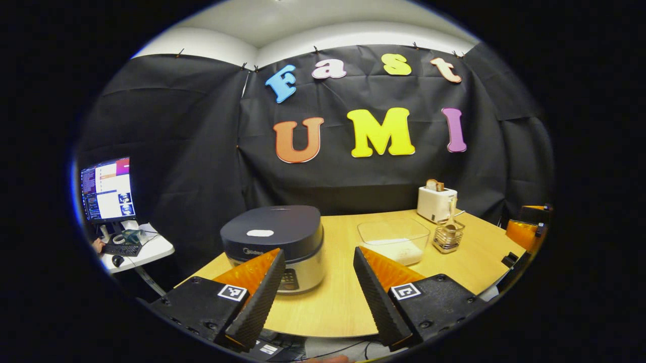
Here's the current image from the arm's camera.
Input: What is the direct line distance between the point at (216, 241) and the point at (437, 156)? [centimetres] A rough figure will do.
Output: 142 cm
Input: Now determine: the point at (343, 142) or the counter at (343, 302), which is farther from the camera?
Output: The point at (343, 142)
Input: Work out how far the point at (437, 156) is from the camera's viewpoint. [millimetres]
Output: 669 mm
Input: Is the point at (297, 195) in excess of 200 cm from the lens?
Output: No
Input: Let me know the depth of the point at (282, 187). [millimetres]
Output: 916 mm
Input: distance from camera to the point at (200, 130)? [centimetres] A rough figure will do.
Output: 72 cm
